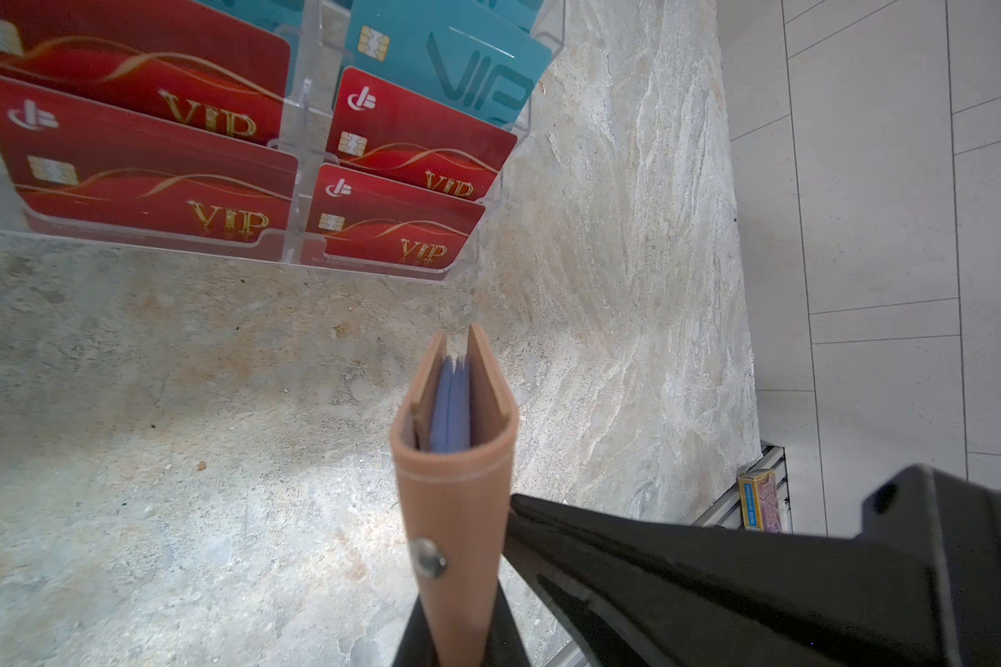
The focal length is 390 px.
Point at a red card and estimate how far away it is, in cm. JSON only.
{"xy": [399, 136], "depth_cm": 17.0}
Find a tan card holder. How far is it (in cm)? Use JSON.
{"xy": [453, 489], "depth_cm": 5.6}
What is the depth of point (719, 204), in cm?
47.6
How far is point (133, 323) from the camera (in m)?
0.16
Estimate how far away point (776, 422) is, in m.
0.57
